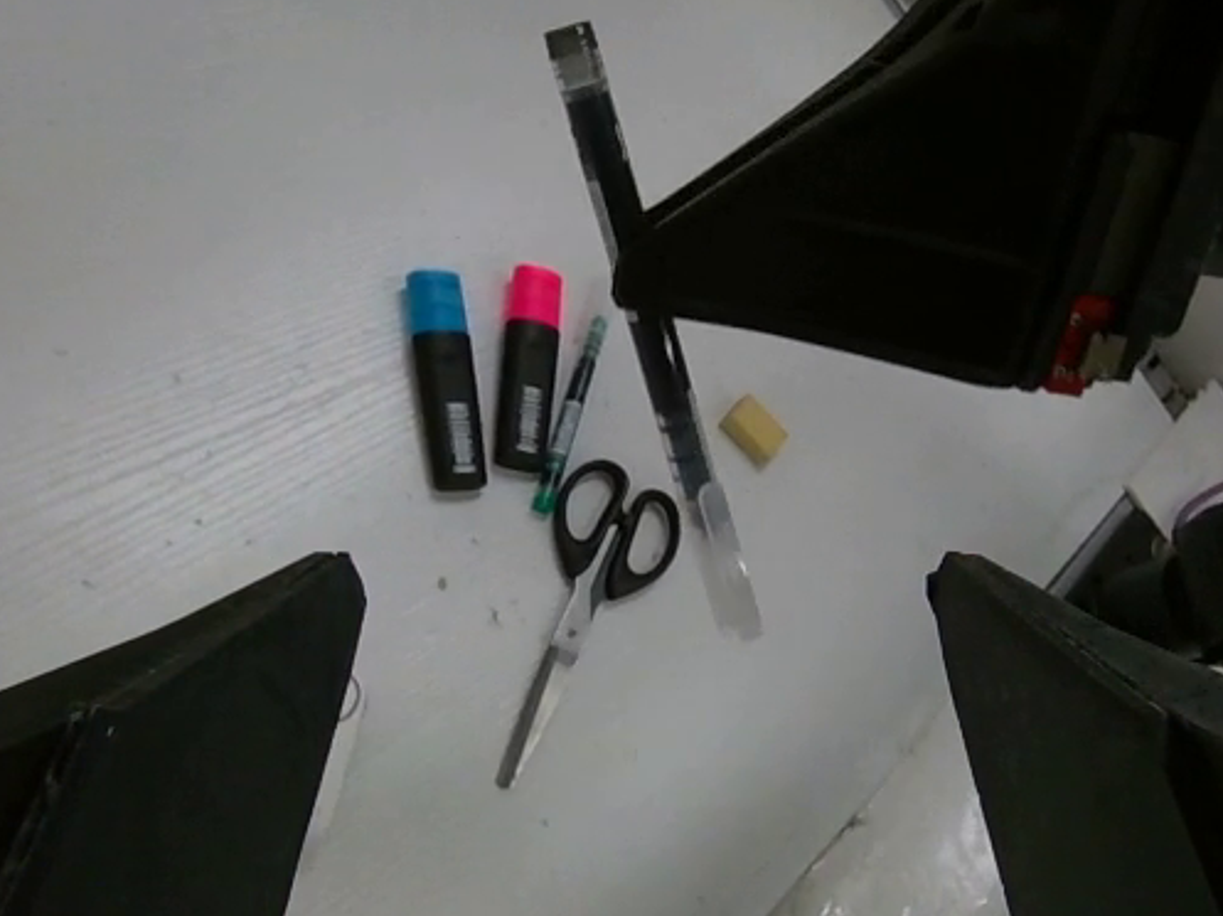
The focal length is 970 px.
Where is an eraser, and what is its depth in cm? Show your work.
Pixel: (751, 427)
Endpoints: (733, 409), (777, 452)
Span in the image = √((777 - 733)² + (452 - 409)²) = 62 px
True span ≈ 3.3 cm
Distance from the camera = focal length · true span / span in the image = 970 · 3.3 / 62 = 51.6 cm
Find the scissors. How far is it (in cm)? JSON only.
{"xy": [596, 570], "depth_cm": 45.0}
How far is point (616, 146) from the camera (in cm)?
18.3
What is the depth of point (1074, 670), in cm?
9.8
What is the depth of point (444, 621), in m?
0.408
